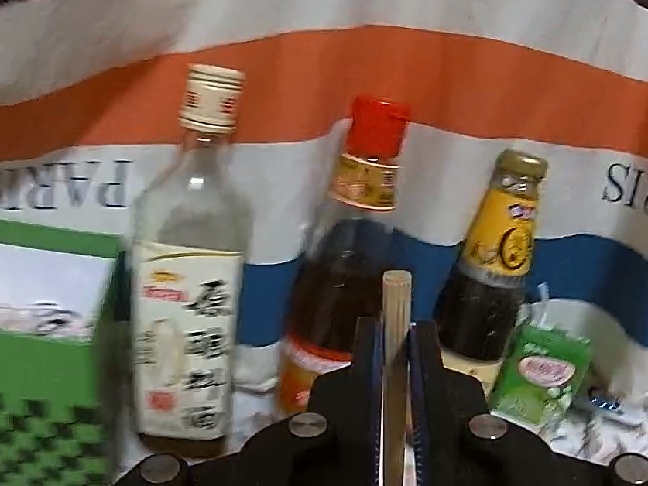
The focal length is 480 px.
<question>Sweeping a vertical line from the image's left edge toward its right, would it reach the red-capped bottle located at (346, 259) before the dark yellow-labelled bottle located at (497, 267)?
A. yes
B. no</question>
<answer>A.</answer>
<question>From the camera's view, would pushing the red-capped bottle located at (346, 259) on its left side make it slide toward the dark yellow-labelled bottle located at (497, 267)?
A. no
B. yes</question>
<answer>B.</answer>
